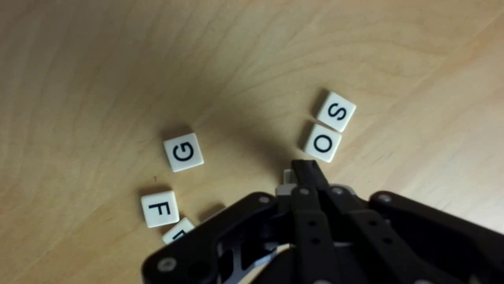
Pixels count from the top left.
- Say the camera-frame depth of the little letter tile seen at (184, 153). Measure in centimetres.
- It's about 16.4 centimetres away.
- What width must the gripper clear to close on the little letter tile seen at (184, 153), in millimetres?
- 19 millimetres or so.
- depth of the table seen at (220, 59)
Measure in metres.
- It's roughly 0.165 metres from the lens.
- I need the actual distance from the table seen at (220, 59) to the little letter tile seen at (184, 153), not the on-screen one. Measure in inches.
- Best guess: 2.3 inches.
